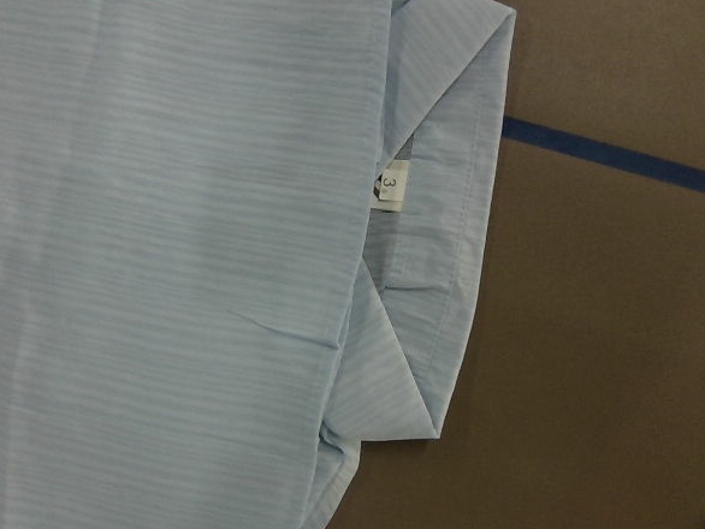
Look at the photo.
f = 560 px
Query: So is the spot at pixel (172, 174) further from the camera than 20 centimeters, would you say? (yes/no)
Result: yes
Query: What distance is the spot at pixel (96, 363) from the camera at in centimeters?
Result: 27.1 centimeters
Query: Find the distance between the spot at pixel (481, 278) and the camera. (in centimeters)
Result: 25.8 centimeters
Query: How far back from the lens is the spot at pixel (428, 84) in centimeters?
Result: 25.8 centimeters
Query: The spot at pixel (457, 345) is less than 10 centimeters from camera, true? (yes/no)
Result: no
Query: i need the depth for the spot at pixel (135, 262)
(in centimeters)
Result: 27.1 centimeters
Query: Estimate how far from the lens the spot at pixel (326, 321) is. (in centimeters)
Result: 25.8 centimeters
